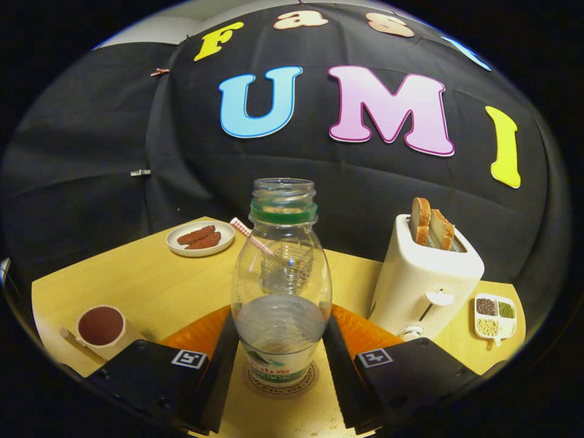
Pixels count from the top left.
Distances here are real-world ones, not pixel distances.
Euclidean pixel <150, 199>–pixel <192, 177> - 33 centimeters
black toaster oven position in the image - no black toaster oven in view
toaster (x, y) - <426, 275>
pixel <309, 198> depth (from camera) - 9 centimeters
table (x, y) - <143, 286>
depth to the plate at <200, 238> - 55 centimeters
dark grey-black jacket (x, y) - not in view
